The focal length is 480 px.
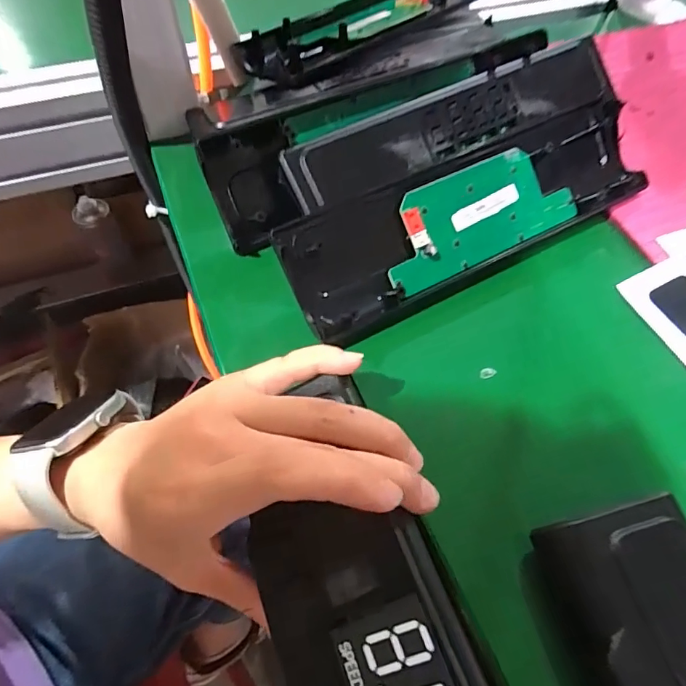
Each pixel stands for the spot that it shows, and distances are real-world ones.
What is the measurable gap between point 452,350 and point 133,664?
1.219ft

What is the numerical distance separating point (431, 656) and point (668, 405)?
198 mm

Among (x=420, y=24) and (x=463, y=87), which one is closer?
(x=463, y=87)

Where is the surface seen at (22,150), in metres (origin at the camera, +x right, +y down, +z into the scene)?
(-0.257, -0.155, 0.382)

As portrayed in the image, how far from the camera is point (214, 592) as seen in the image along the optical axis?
0.650ft

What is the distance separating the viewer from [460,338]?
274 mm

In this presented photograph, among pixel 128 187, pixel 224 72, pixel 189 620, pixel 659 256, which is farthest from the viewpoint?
pixel 128 187

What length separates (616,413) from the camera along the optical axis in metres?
0.255

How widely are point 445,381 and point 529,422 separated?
4.9 centimetres

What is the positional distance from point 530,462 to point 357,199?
0.171 meters

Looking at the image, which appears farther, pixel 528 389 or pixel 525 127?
pixel 525 127

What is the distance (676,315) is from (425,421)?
6.54 inches

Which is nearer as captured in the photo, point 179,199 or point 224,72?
point 179,199

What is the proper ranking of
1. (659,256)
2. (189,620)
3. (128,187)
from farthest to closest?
(128,187), (189,620), (659,256)

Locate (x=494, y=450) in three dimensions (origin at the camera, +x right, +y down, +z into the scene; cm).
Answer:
(8.0, 5.7, 25.0)

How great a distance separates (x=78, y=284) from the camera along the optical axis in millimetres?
1016

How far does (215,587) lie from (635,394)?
23.3 cm

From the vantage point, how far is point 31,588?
1.217ft

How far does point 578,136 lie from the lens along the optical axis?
0.315m

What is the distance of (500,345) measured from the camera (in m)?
0.271

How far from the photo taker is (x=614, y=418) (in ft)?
0.833

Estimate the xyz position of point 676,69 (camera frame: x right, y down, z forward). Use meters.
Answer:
(0.275, -0.225, 0.391)

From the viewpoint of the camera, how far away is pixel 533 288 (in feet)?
0.944
